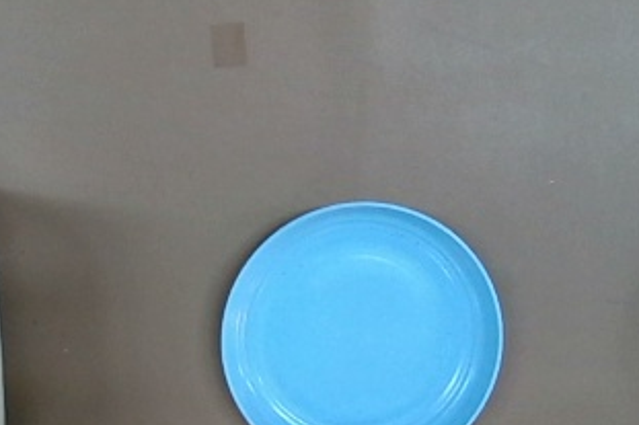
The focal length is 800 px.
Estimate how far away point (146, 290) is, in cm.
58.3
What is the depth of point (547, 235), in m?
0.571
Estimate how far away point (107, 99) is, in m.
0.564
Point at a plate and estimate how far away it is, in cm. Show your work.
Pixel: (360, 319)
Endpoints: (222, 338), (502, 338)
Span in the image = 502 - 222 = 280 px
Real span: about 19.7 cm
Depth = focal length * real span / span in the image = 800 * 19.7 / 280 = 56.3 cm
